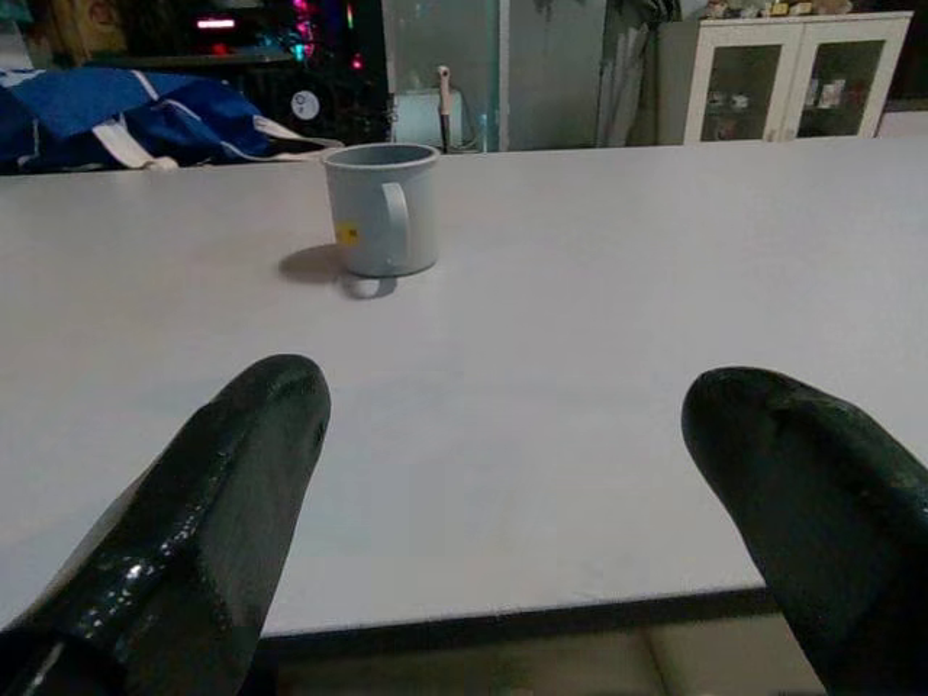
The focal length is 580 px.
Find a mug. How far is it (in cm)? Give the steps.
Position in the image: (382, 196)
Opposite edges: (332, 210), (434, 210)
Apparent size = 434 - 332 = 102 px
True size ≈ 7.0 cm
Depth = focal length × true size / apparent size = 580 × 7.0 / 102 = 39.8 cm
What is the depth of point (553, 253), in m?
0.447
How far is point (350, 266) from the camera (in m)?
0.420
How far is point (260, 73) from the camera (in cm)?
102.0
